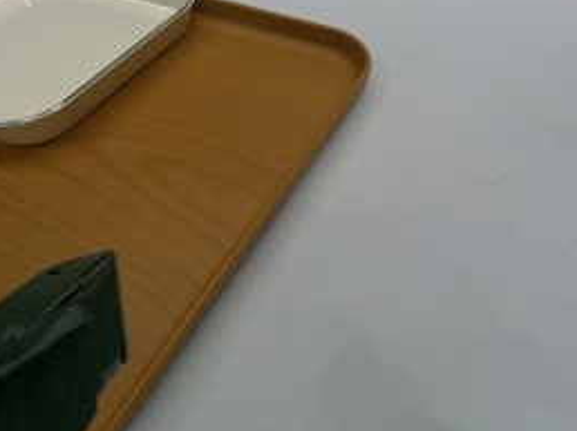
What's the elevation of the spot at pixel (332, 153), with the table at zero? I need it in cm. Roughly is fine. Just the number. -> 0
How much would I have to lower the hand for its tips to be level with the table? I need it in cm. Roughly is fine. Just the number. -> 7
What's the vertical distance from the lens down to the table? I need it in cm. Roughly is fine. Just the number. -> 17
